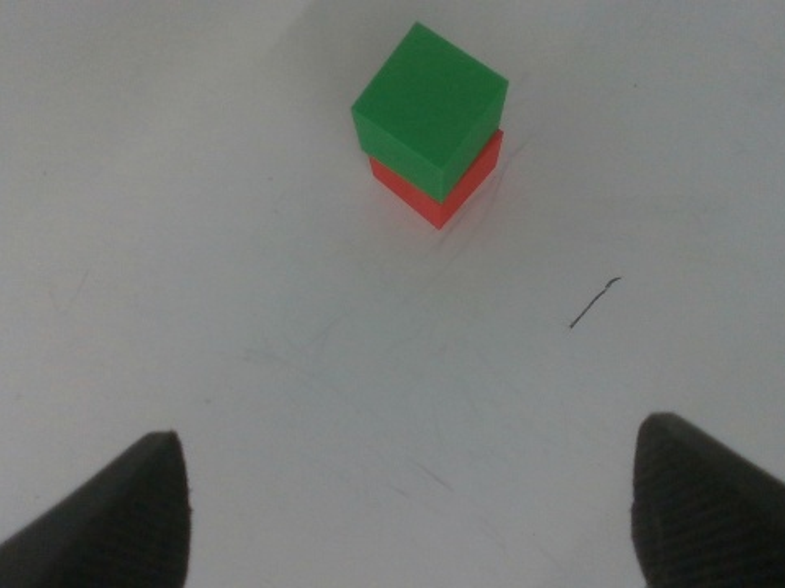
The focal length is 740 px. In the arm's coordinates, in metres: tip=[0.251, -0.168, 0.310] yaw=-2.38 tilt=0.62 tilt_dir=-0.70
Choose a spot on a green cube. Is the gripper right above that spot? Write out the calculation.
Green cube: pixel (429, 105)
Spot straight below the gripper: (456, 472)
Offset right in the picture ≈ 0.001 m
Offset up in the picture ≈ 0.150 m
Picture right, in the arm's axes = (cos(yaw), sin(yaw)) = (cos(-2.38), sin(-2.38)) = (-0.724, -0.690)
Picture up, in the arm's axes = (-sin(yaw), cos(yaw)) = (0.690, -0.724)
Move = offset right × picture right + offset up × picture up = 0.001 × (-0.724, -0.690) + 0.150 × (0.690, -0.724) = (0.103, -0.109) m
New position = tip + move = (0.251, -0.168) + (0.103, -0.109) = (0.354, -0.277) m
Distance to move = √(0.103² + (-0.109)²) = 0.150 m
Lined up (within 0.02 m)? 0.150 ≥ 0.02, so no
